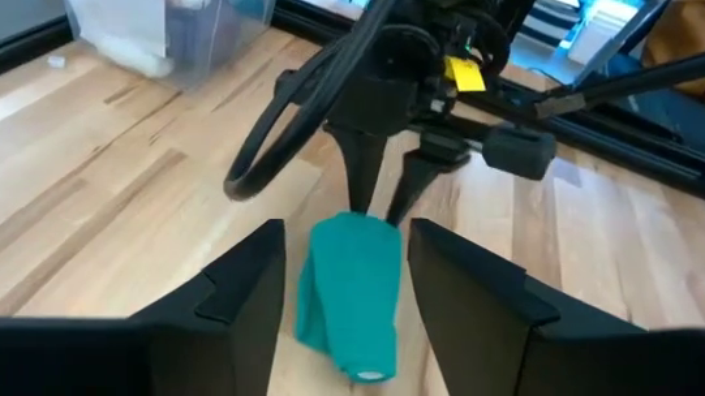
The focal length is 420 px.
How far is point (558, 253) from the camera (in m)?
0.425
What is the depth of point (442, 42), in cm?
22.0
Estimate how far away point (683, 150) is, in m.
0.575
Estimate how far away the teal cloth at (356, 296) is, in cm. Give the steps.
Physical size ≈ 7.1 cm
Endpoints: (299, 294), (396, 299)
Size in pixels = √((396 − 299)² + (299 − 294)²) = 97 px
Depth = focal length × physical size ÷ size in pixels = 420 × 7.1 ÷ 97 = 30.7 cm
